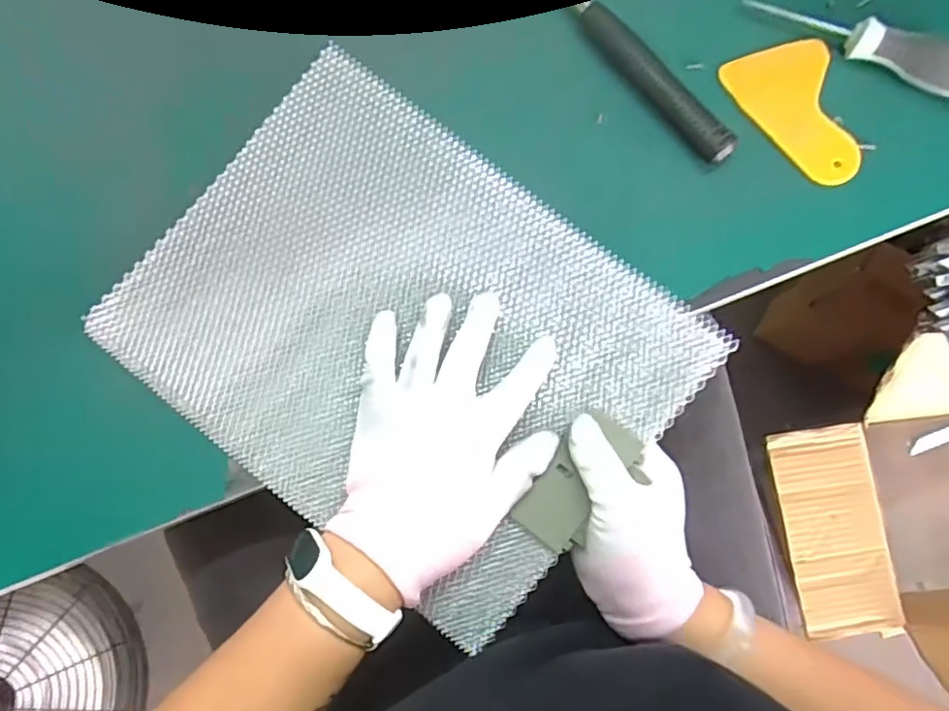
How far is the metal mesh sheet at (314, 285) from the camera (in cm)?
39.6
